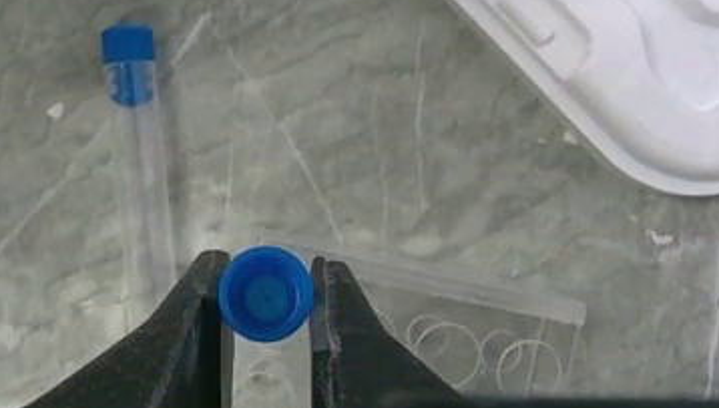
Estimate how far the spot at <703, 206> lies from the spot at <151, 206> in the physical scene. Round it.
14 cm
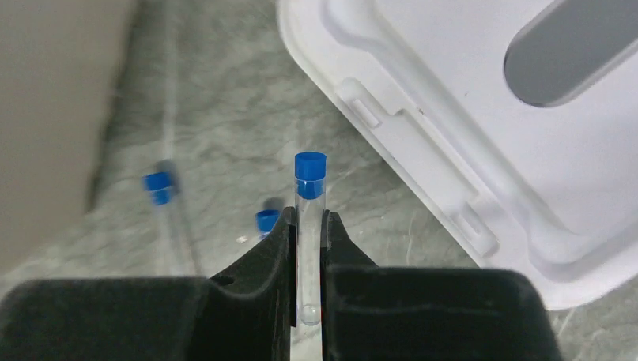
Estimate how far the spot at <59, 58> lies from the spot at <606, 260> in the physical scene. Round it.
26 cm
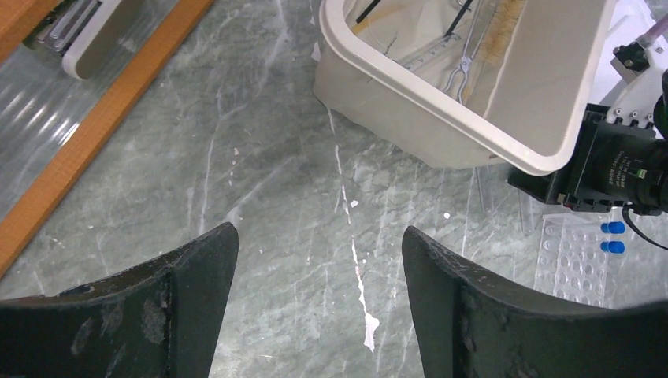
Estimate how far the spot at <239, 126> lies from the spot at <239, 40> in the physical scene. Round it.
9 cm
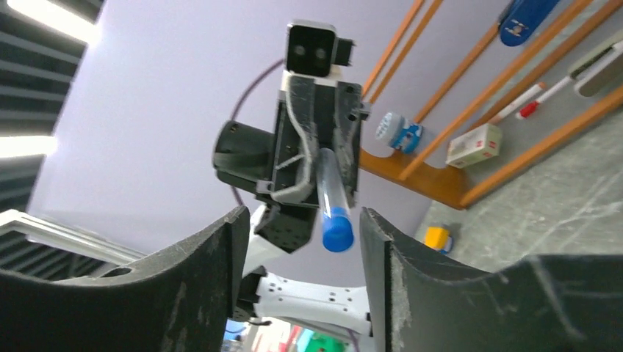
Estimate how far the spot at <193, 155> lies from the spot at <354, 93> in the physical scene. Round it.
60 cm
